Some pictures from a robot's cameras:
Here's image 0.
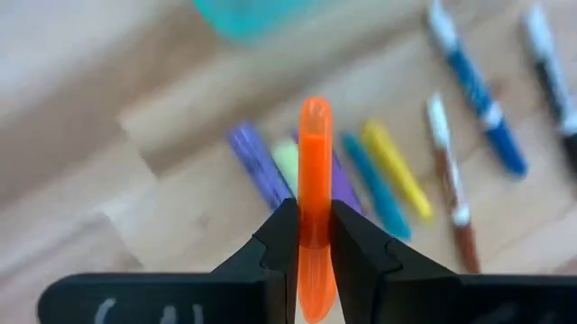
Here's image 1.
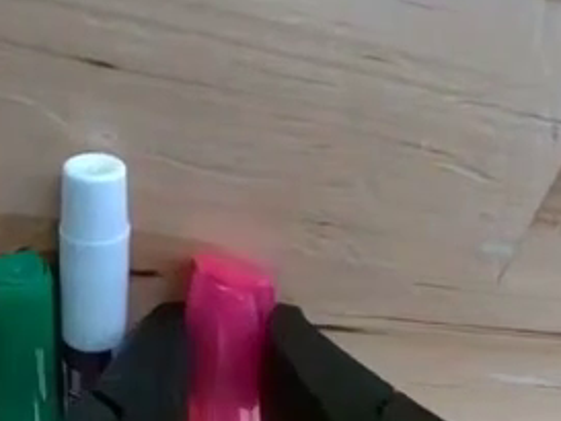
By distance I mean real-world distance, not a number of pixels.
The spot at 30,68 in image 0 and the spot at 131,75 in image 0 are 0.053 meters apart.
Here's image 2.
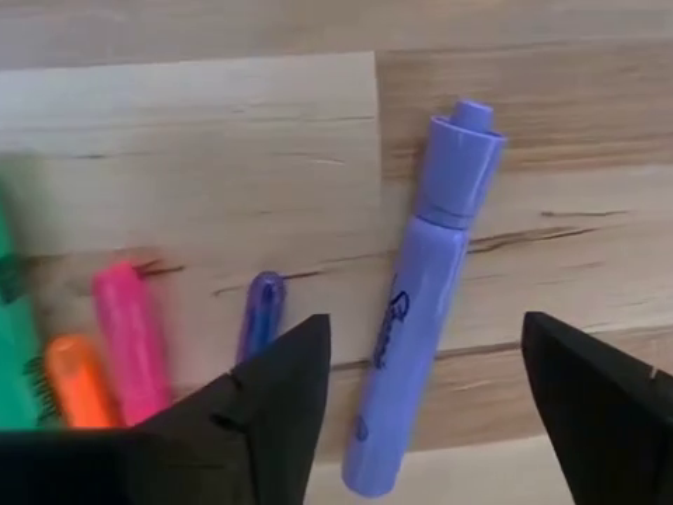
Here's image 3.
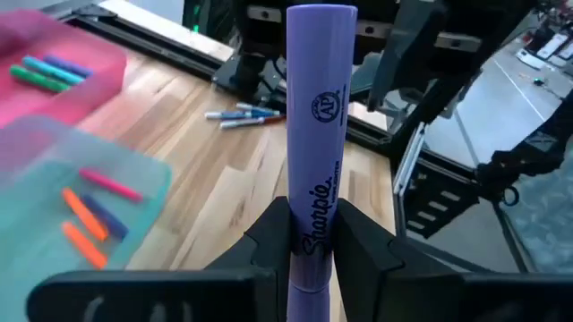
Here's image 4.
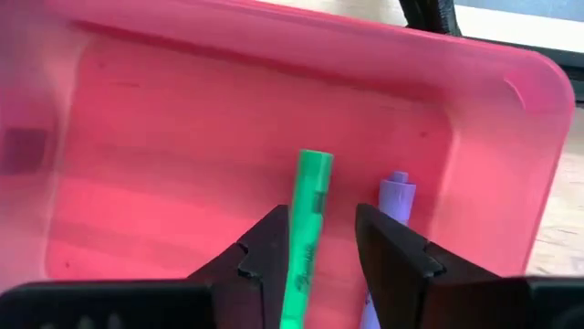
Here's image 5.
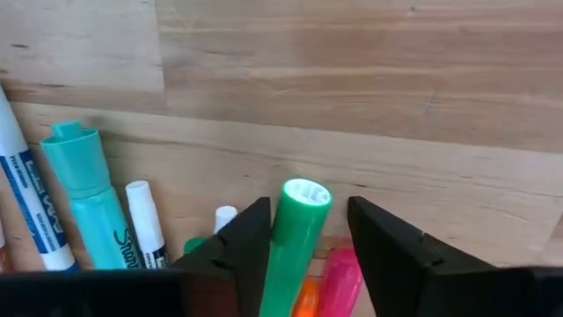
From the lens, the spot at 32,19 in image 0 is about 0.159 meters away.
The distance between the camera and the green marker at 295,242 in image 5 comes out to 0.097 meters.
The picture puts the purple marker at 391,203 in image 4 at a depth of 0.151 meters.
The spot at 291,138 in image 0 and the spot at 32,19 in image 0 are 0.159 meters apart.
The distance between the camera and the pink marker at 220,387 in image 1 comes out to 0.103 meters.
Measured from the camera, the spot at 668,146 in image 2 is 0.116 meters away.
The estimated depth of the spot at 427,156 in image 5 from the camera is 0.098 meters.
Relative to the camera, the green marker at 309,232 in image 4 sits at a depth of 0.155 meters.
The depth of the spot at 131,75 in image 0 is 0.170 meters.
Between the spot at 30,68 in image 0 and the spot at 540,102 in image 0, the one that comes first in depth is the spot at 30,68 in image 0.
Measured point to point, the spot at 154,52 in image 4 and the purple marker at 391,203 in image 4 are 0.161 meters apart.
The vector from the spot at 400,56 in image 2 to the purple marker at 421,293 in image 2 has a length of 0.061 meters.
